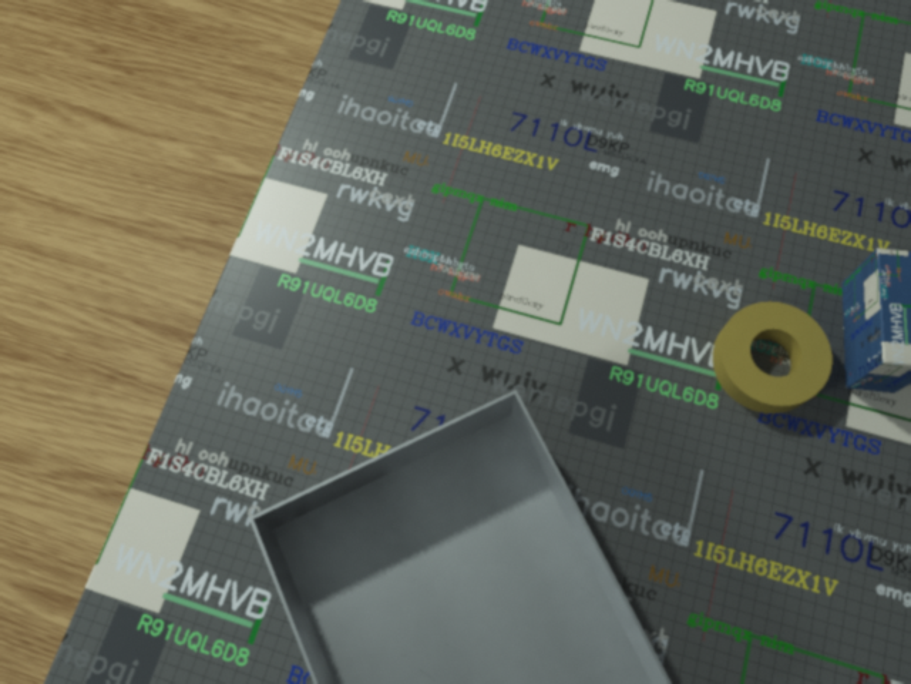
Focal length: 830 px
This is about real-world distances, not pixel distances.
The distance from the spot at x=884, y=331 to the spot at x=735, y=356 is 3 in.
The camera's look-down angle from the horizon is 70 deg.
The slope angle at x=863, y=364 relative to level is 90 deg.
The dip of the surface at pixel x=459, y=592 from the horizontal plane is 0 deg.
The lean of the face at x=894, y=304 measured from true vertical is 90 deg.
